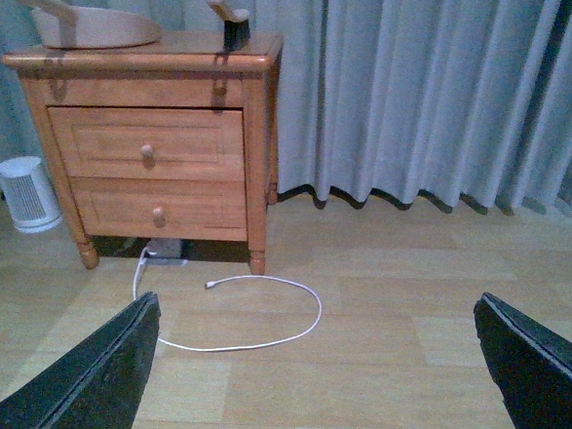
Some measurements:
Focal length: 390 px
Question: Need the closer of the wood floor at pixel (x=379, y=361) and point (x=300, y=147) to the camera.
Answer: The wood floor at pixel (x=379, y=361)

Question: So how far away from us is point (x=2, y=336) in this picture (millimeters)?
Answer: Around 775 millimeters

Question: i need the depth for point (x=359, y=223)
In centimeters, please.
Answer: Around 116.4 centimeters

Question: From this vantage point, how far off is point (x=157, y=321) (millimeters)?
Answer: Around 102 millimeters

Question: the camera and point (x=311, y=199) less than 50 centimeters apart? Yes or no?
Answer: No

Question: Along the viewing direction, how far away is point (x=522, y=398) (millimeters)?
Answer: Around 83 millimeters

